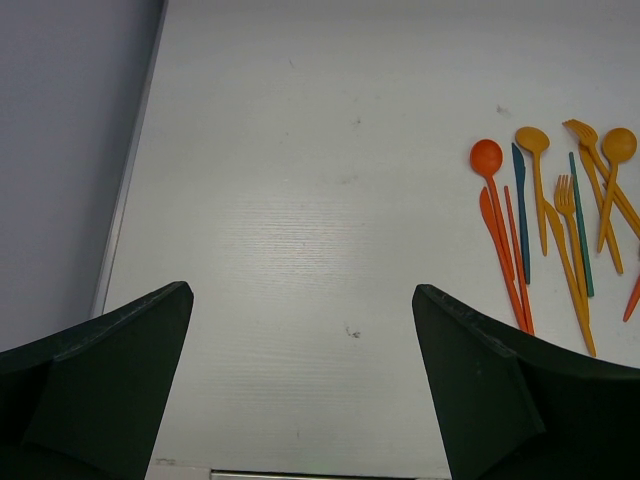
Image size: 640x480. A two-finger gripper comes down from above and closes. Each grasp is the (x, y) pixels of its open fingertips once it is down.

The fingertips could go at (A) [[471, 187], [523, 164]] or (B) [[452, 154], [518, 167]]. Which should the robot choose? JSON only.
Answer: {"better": "B", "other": "misses"}

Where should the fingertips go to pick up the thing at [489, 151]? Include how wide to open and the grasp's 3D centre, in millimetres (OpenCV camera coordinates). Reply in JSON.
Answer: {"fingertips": [[464, 144], [506, 170]], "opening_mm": 60, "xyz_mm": [213, -111, 487]}

